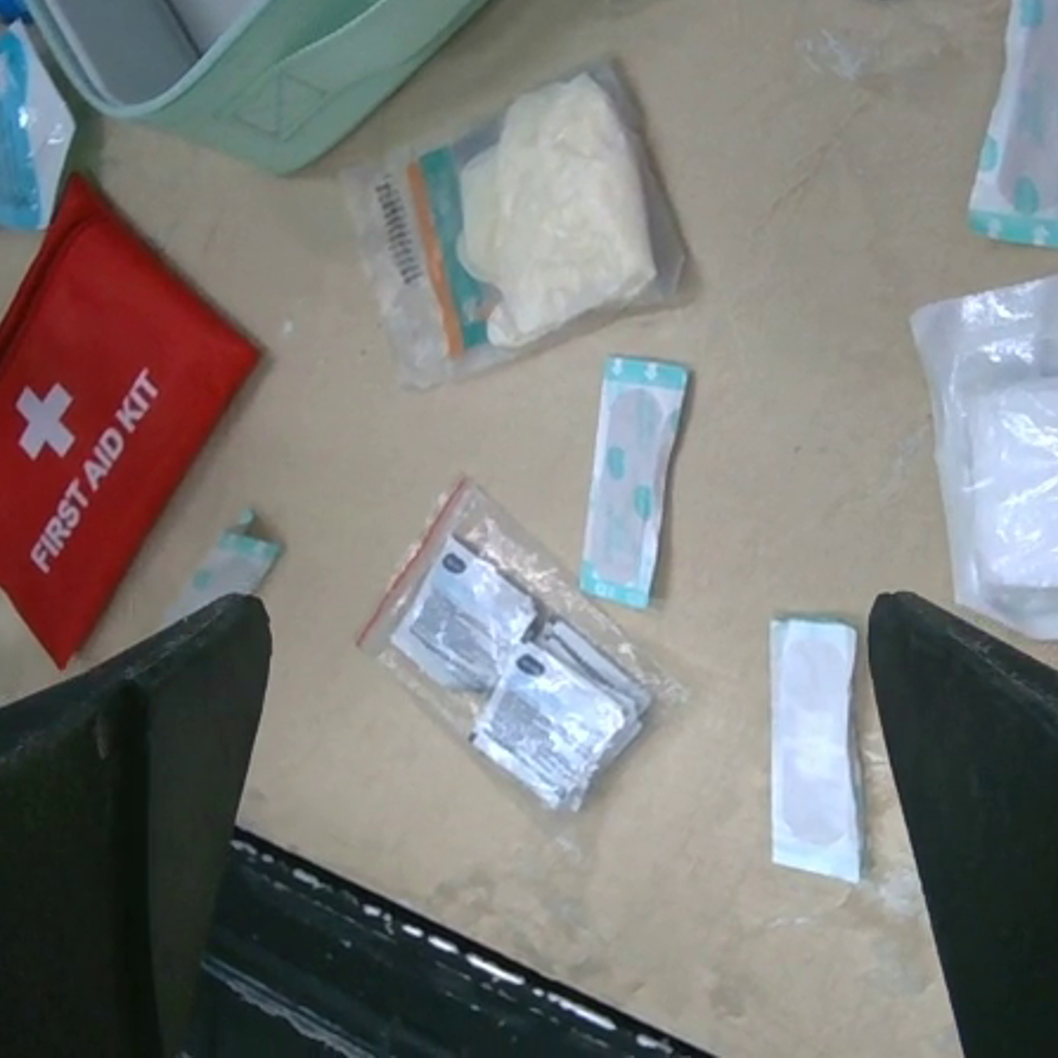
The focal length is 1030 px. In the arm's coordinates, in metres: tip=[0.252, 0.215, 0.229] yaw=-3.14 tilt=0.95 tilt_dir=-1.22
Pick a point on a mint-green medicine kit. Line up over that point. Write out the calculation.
Mint-green medicine kit: at (268, 65)
Spot straight below the gripper: (852, 538)
Offset right in the image ≈ -0.186 m
Offset up in the image ≈ 0.163 m
Image right, in the arm's axes = (cos(yaw), sin(yaw)) = (cos(-3.14), sin(-3.14)) = (-1.000, -0.002)
Image up, in the arm's axes = (-sin(yaw), cos(yaw)) = (0.002, -1.000)
Move = offset right × image right + offset up × image up = -0.186 × (-1.000, -0.002) + 0.163 × (0.002, -1.000) = (0.186, -0.163) m
New position = tip + move = (0.252, 0.215) + (0.186, -0.163) = (0.438, 0.052) m
Length of the move = √(0.186² + (-0.163)²) = 0.247 m
Lined up before the move (within 0.02 m)? 0.247 ≥ 0.02, so no
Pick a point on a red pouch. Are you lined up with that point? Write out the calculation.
Red pouch: at (117, 365)
Spot straight below the gripper: (852, 538)
Offset right in the image ≈ -0.314 m
Offset up in the image ≈ 0.071 m
Image right, in the arm's axes = (cos(yaw), sin(yaw)) = (cos(-3.14), sin(-3.14)) = (-1.000, -0.002)
Image up, in the arm's axes = (-sin(yaw), cos(yaw)) = (0.002, -1.000)
Move = offset right × image right + offset up × image up = -0.314 × (-1.000, -0.002) + 0.071 × (0.002, -1.000) = (0.314, -0.070) m
New position = tip + move = (0.252, 0.215) + (0.314, -0.070) = (0.566, 0.145) m
Length of the move = √(0.314² + (-0.070)²) = 0.322 m
Lined up (within 0.02 m)? 0.322 ≥ 0.02, so no
